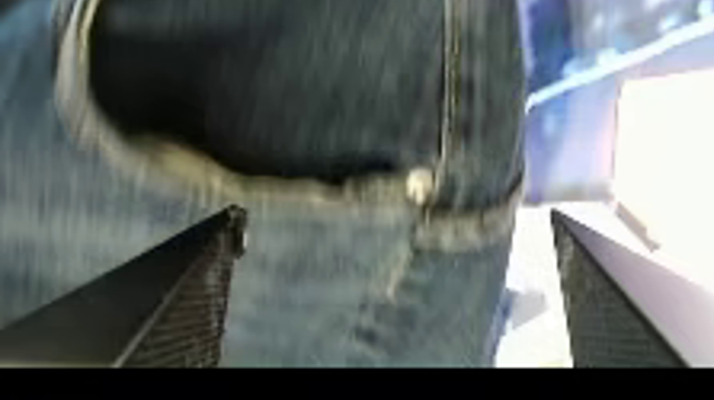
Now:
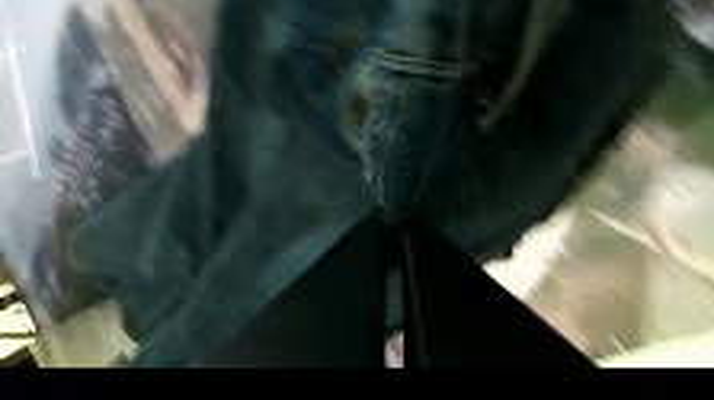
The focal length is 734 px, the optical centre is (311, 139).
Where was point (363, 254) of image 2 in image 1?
on the gripper
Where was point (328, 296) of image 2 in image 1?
on the gripper
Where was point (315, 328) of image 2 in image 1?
on the gripper
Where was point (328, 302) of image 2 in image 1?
on the gripper
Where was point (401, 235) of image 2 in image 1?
on the gripper
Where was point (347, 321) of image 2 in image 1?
on the gripper
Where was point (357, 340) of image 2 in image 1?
on the gripper
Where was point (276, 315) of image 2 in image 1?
on the gripper
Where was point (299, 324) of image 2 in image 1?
on the gripper
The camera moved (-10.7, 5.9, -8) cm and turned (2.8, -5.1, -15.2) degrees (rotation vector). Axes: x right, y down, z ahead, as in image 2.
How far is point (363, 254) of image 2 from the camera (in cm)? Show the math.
Same point in image 1: it moves with the camera, so can't triangulate
Depth by eye ≈ 13.9 cm
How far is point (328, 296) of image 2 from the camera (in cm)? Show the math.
Same point in image 1: it moves with the camera, so can't triangulate
Depth by eye ≈ 12.1 cm
